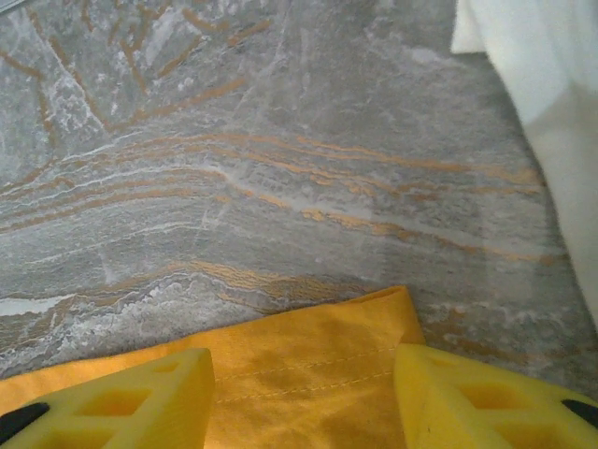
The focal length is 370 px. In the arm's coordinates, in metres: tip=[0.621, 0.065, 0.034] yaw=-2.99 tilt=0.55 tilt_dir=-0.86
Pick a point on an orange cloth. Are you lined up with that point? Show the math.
Orange cloth: pixel (304, 376)
Where the gripper would land: (313, 352)
Offset right in the image ≈ -0.003 m
Offset up in the image ≈ -0.008 m
Image right, in the arm's axes = (cos(yaw), sin(yaw)) = (cos(-2.99), sin(-2.99)) = (-0.989, -0.151)
Image up, in the arm's axes = (-sin(yaw), cos(yaw)) = (0.151, -0.989)
Move = offset right × image right + offset up × image up = -0.003 × (-0.989, -0.151) + (-0.008) × (0.151, -0.989) = (0.002, 0.008) m
New position = tip + move = (0.621, 0.065) + (0.002, 0.008) = (0.623, 0.073) m
Distance to move = √(0.002² + 0.008²) = 0.008 m
Lined up (within 0.02 m)? 0.008 < 0.02, so yes
